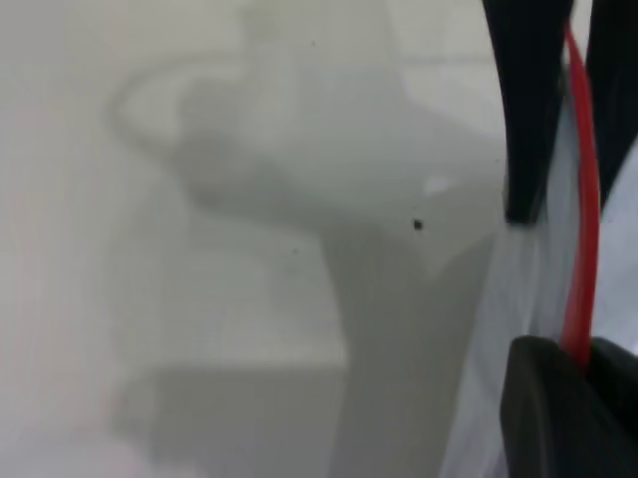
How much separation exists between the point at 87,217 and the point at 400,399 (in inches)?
5.81

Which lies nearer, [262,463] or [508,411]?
[508,411]

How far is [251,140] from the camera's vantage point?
26.7 cm

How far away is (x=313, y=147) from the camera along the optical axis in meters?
0.272

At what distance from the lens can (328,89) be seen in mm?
279

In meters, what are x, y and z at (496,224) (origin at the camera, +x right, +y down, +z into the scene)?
(0.078, -0.010, 0.279)

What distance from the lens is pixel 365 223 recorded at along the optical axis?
26.8cm

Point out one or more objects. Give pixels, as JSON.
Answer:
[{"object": "red strip", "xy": [587, 229]}]

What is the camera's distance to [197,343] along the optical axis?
0.244 m

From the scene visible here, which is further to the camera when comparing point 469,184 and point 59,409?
point 469,184

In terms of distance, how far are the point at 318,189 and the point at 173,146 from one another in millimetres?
64

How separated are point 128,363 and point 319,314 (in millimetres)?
78

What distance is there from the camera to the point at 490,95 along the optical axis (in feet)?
0.961

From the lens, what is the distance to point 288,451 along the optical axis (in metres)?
0.241

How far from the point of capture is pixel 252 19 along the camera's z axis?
27.9 centimetres

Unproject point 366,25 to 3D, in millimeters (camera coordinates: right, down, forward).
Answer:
(19, -104, 288)

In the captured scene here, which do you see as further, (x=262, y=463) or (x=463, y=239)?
(x=463, y=239)

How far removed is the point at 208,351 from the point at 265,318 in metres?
0.026
